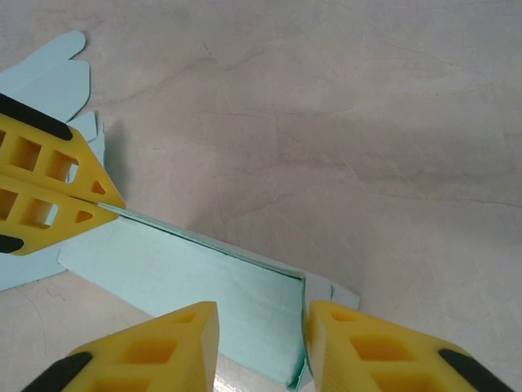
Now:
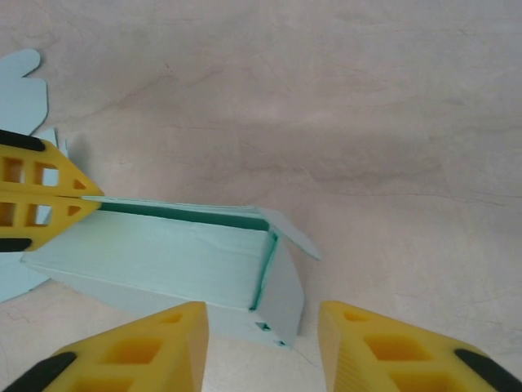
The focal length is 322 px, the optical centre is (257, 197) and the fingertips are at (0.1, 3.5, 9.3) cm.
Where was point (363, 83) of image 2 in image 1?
[424, 67]
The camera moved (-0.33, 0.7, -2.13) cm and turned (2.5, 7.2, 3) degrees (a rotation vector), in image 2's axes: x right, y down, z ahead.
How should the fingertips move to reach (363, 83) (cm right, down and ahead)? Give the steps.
Match in image 1: (424, 67)
Lens distortion: small
Corrected for the turn = (424, 67) rotated by (-2.5, -7.2, -3) degrees = (367, 82)
Parallax in x = 367 - 363 = 4 px, too small to triangulate
Depth by eye: about 26.7 cm
Right of the camera = (x - centre x) * depth / focal length = (363 - 257) * 26.7 / 322 = 8.8 cm
Down from the camera = (y - centre y) * depth / focal length = (83 - 197) * 26.7 / 322 = -9.5 cm
From the fingertips = (right, down, depth) - fingertips = (8.8, -9.5, 26.7) - (0.1, 3.5, 9.3) = (8.7, -13.0, 17.4) cm
Between the fingers? no
